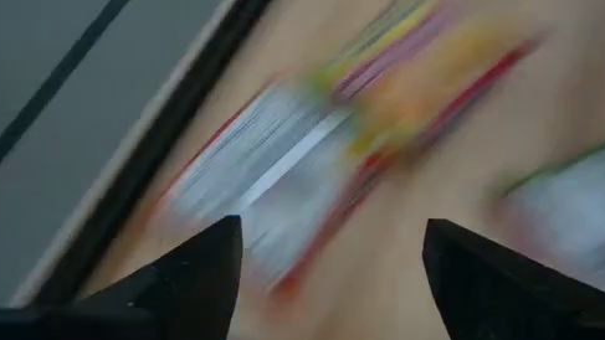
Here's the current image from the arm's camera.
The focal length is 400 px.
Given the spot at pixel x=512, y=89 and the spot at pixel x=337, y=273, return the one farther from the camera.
spot at pixel x=512, y=89
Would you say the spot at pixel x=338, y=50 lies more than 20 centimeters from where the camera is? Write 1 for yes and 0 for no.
1
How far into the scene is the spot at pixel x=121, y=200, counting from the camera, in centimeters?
27.5
